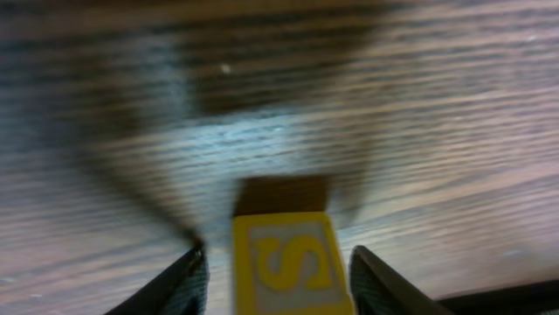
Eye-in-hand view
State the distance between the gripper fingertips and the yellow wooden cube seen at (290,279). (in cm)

Roughly 2.1 cm

